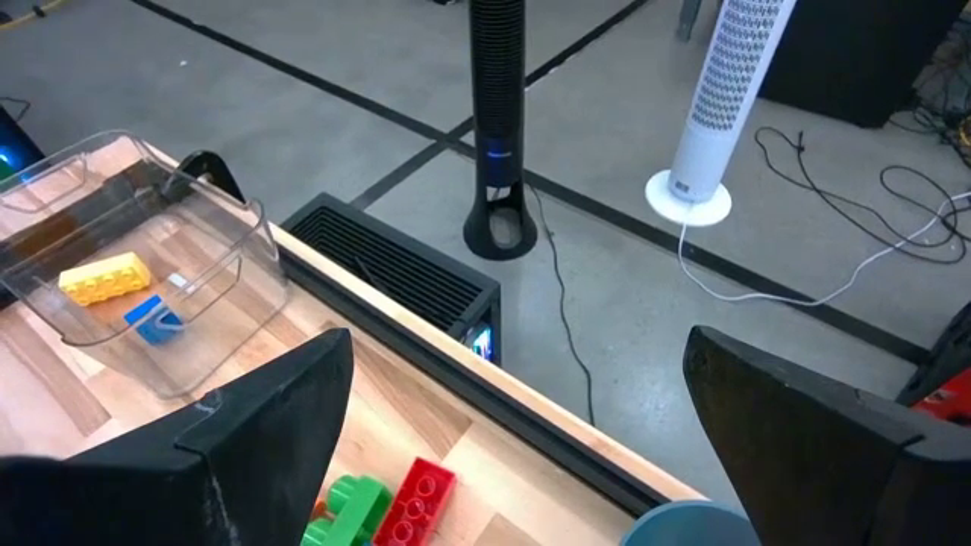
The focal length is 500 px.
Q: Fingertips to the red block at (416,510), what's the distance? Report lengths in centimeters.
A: 27.9
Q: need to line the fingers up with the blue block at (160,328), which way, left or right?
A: left
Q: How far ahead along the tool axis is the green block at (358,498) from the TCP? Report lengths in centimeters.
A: 16.1
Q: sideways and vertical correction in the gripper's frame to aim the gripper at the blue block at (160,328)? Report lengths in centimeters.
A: left by 25.0; down by 11.2
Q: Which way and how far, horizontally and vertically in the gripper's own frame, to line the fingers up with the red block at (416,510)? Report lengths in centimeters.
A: left by 5.7; down by 21.9
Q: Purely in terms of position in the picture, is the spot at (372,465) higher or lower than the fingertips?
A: Lower.
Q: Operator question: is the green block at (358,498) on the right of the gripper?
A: No.
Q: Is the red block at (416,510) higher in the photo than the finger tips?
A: No.
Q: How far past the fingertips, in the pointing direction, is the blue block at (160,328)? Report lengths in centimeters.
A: 22.6
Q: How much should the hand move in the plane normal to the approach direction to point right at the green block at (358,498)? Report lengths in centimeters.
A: left by 9.5; down by 20.7
